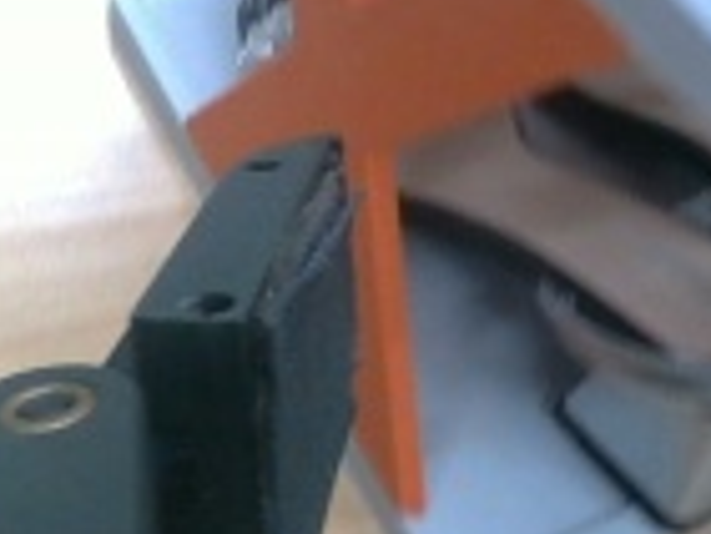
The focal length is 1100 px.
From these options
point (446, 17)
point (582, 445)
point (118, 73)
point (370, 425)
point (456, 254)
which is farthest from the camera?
point (118, 73)

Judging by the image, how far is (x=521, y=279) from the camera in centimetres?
33.5

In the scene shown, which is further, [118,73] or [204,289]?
[118,73]

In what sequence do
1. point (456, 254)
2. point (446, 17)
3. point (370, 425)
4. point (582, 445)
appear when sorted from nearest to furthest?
point (446, 17) → point (370, 425) → point (582, 445) → point (456, 254)

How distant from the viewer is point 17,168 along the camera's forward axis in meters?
0.337

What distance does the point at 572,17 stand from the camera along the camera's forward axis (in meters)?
0.187

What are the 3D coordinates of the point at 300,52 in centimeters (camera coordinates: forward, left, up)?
(26.4, 1.2, 5.1)

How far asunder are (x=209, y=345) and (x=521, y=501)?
216 millimetres

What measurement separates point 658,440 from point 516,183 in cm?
8.5

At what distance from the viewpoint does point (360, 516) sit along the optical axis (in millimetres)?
282

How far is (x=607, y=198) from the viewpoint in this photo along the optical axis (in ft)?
0.997

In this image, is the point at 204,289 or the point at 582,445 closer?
the point at 204,289

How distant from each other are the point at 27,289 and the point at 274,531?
9.40 inches

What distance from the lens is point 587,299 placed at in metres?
0.264

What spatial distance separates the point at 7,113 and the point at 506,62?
198mm

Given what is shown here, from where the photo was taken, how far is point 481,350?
1.027 ft

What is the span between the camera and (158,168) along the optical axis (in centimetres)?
34.8

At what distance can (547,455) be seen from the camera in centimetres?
29.4

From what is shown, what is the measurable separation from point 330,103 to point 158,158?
10.6 cm

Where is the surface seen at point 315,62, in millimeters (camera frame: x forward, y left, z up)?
(260, 8, 48)

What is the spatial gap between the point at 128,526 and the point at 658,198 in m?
0.263

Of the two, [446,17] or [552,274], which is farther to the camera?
[552,274]

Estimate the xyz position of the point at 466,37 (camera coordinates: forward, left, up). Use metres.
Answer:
(0.210, -0.022, 0.044)
